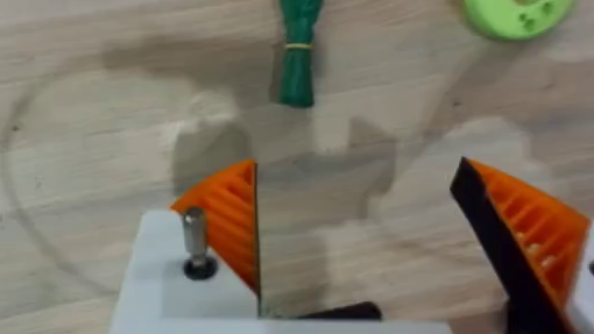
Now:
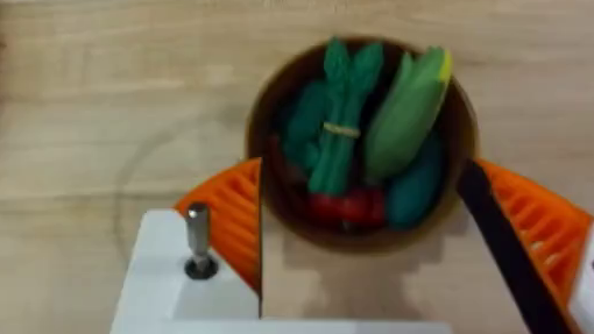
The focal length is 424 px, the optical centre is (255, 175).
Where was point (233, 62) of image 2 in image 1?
out of view
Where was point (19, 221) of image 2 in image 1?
out of view
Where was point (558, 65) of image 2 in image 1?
out of view
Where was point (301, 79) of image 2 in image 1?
out of view
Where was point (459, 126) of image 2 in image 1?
out of view
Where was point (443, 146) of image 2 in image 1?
out of view
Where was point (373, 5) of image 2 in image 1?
out of view
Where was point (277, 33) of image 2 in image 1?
out of view
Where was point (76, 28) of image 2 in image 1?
out of view
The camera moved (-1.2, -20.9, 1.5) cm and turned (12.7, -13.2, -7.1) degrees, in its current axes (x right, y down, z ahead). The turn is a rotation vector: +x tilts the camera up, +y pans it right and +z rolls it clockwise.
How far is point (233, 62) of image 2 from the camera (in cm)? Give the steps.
Same point in image 1: out of view, so can't triangulate
Depth by eye: about 38.2 cm
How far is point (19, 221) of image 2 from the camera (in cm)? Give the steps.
Same point in image 1: out of view, so can't triangulate
Depth by eye: about 38.9 cm
